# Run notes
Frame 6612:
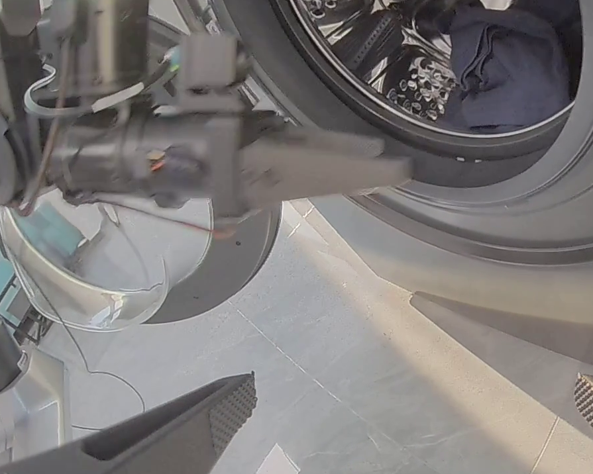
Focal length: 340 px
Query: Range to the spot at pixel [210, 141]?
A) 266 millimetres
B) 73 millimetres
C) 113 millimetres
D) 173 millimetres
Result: D
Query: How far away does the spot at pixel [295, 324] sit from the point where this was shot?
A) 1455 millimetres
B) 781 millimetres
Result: B
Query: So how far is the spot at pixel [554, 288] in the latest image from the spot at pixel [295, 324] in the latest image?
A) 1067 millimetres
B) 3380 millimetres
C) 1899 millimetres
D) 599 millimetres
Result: D
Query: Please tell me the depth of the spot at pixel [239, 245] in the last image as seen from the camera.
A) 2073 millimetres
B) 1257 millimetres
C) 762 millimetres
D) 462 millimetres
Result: D
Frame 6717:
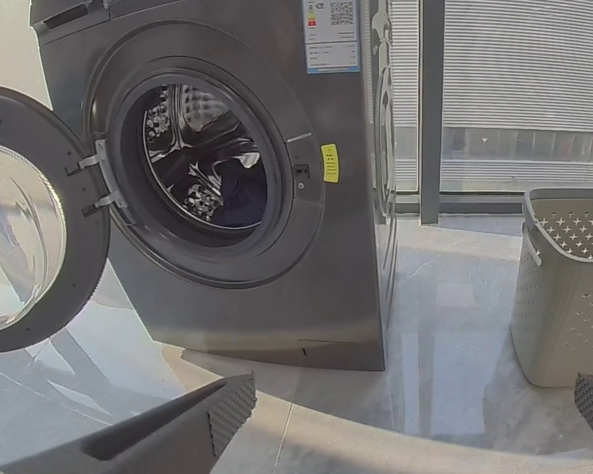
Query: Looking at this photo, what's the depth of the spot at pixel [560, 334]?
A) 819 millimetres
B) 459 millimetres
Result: B
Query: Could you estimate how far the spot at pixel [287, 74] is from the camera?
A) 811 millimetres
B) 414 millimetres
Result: B
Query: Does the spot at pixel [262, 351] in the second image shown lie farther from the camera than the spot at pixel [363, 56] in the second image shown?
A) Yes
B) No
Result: A
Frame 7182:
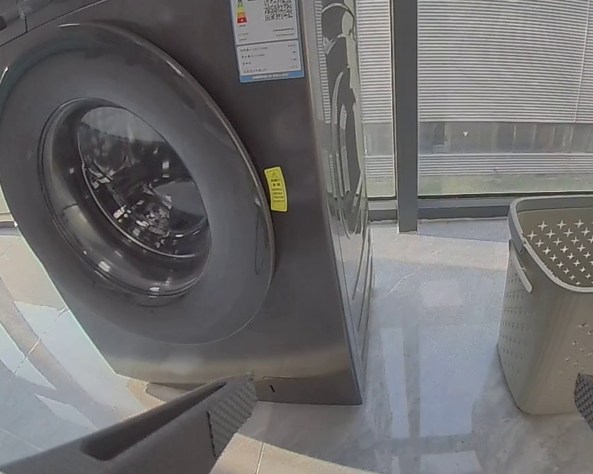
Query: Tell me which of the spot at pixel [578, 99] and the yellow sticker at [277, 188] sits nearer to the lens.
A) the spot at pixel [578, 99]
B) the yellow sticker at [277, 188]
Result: B
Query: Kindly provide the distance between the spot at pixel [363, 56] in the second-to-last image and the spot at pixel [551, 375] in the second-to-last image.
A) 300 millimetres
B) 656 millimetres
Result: B
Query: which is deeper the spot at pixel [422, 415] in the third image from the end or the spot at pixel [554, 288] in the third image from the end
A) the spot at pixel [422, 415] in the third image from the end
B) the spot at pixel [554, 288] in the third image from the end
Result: A
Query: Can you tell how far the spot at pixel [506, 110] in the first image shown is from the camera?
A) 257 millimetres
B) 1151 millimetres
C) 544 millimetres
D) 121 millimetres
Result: A
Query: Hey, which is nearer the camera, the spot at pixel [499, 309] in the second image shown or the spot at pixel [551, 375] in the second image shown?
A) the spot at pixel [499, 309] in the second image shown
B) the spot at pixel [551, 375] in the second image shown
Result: B
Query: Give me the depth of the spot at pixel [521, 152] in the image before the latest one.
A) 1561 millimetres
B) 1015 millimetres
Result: B
